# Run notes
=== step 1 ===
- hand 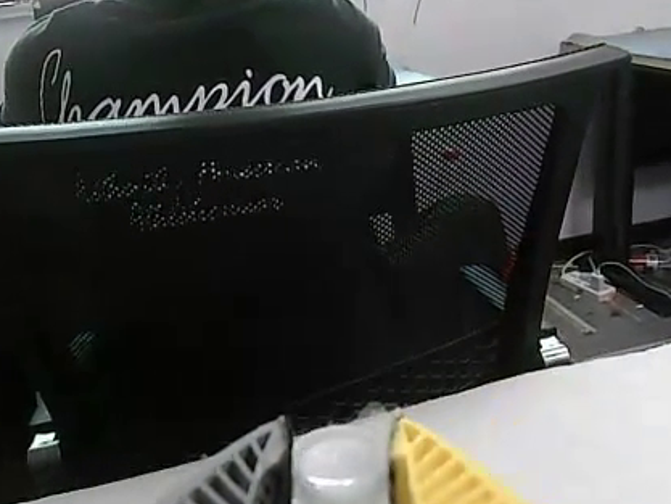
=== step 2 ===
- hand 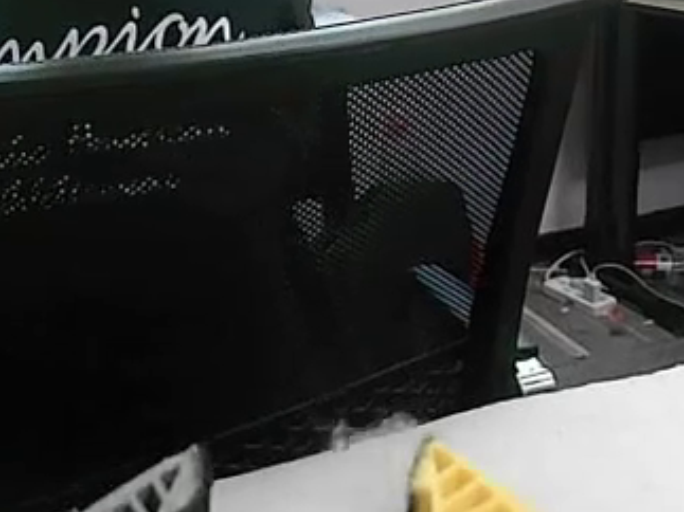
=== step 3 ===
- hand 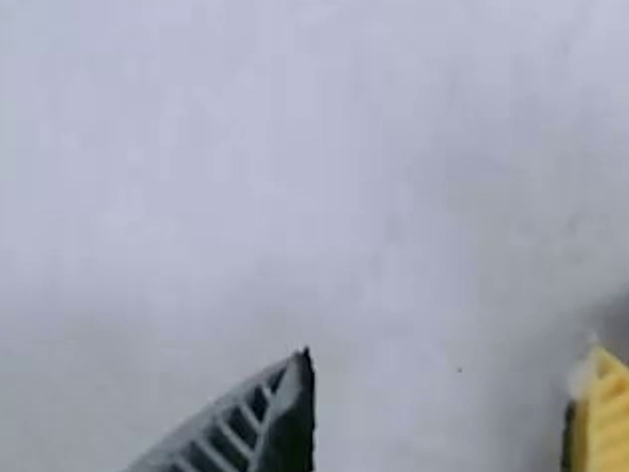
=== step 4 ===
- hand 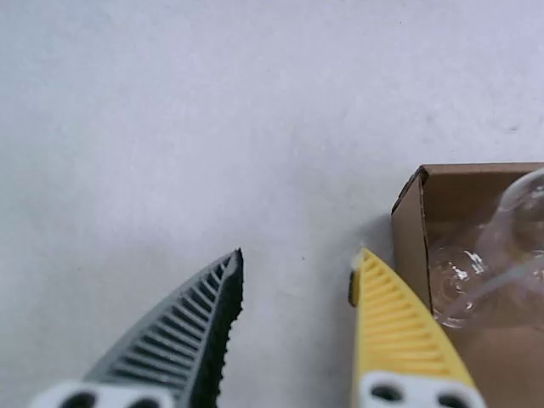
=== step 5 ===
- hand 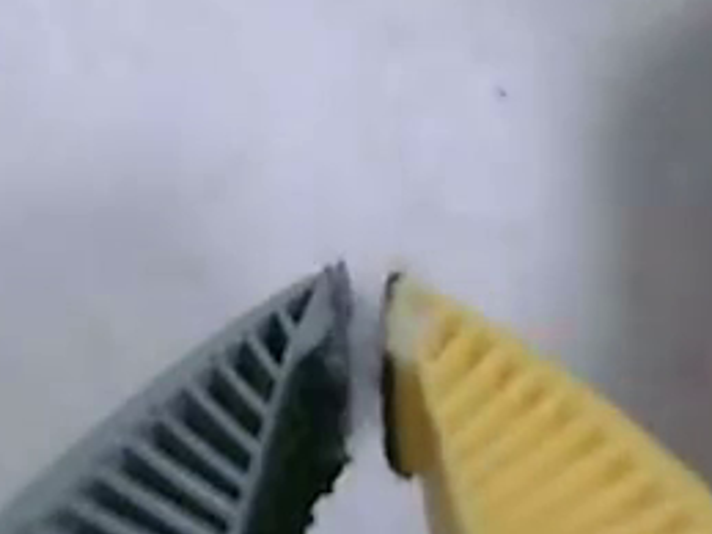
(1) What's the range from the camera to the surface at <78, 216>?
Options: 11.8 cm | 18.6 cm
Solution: 18.6 cm
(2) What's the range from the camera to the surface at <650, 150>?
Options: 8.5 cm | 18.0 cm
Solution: 18.0 cm
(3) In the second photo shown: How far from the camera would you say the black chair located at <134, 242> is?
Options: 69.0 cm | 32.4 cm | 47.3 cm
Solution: 47.3 cm
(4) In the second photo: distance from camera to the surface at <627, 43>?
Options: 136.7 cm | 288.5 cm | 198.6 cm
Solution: 198.6 cm
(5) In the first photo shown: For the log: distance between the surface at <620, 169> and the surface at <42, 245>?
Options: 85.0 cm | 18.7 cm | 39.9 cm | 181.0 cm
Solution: 181.0 cm
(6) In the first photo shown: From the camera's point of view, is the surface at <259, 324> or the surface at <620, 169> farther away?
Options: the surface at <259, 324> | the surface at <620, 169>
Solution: the surface at <620, 169>
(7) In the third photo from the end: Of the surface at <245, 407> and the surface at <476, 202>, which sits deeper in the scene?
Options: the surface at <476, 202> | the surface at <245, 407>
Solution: the surface at <476, 202>
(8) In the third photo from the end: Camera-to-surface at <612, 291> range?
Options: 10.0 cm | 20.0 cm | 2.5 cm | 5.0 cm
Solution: 20.0 cm
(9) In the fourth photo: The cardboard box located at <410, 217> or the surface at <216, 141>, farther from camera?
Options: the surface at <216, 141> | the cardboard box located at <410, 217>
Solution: the surface at <216, 141>
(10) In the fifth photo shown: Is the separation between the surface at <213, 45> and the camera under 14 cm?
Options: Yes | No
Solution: No
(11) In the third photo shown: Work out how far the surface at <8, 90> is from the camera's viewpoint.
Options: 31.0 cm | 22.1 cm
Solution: 22.1 cm
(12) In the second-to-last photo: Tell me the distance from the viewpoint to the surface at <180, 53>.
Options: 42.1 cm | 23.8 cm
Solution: 23.8 cm
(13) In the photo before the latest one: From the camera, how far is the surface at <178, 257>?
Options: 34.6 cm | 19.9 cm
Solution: 19.9 cm
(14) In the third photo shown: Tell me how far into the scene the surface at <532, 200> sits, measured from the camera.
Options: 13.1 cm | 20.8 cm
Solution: 20.8 cm
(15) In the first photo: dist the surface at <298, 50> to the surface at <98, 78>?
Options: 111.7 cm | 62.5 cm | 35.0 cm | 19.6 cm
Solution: 19.6 cm
